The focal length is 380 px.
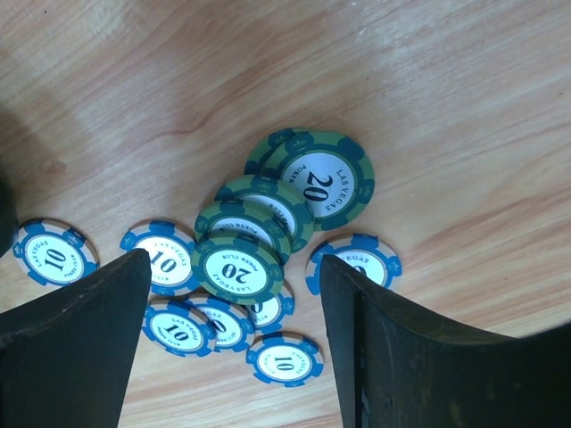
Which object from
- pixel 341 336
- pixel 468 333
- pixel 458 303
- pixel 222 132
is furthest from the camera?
pixel 458 303

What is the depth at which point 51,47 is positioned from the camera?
121 mm

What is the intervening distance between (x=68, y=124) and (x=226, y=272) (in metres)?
0.084

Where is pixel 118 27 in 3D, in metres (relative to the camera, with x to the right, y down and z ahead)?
(-0.054, -0.061, 0.118)

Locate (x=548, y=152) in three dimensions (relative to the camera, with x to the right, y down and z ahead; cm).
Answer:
(8.9, -2.1, 13.9)

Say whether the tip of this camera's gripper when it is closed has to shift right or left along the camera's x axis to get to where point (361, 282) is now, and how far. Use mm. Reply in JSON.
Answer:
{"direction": "right", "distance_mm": 41}

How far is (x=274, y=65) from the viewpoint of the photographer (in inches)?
4.90

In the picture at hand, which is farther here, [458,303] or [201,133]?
[458,303]

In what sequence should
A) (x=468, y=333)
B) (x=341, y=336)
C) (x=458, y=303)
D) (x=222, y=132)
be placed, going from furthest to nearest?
(x=458, y=303)
(x=222, y=132)
(x=341, y=336)
(x=468, y=333)

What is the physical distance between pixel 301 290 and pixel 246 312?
0.027 m

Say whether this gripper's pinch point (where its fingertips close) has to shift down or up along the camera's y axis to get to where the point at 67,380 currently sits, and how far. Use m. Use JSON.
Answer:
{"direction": "down", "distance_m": 0.019}

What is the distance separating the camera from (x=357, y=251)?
158mm

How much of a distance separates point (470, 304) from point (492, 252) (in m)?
0.028

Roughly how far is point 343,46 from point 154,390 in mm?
208

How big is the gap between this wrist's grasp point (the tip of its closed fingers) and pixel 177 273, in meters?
0.036

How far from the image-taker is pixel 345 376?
109 millimetres

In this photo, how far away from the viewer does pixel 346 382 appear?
108 millimetres

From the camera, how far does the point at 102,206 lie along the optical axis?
15.4cm

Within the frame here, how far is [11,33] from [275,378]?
0.191 meters

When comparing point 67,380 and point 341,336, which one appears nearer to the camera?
point 67,380

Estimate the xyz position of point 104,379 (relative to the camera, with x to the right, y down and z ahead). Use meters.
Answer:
(-0.049, 0.045, 0.099)

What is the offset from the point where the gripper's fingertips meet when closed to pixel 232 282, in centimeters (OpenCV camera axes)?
(-0.2, 1.2, 1.4)

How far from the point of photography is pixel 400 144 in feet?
0.453

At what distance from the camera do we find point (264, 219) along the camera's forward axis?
14.1 cm

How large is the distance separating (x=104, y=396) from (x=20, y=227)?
10.2cm

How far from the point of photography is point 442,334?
0.070 metres
